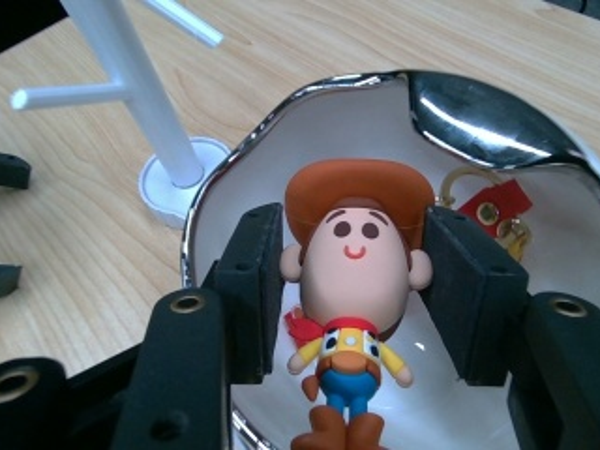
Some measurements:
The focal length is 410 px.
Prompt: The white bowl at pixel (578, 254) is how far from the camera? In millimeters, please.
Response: 104mm

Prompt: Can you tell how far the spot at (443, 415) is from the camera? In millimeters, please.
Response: 163mm

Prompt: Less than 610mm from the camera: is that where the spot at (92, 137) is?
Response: yes

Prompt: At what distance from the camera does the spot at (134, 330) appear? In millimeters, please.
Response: 214mm

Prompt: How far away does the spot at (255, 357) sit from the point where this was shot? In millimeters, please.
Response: 75mm

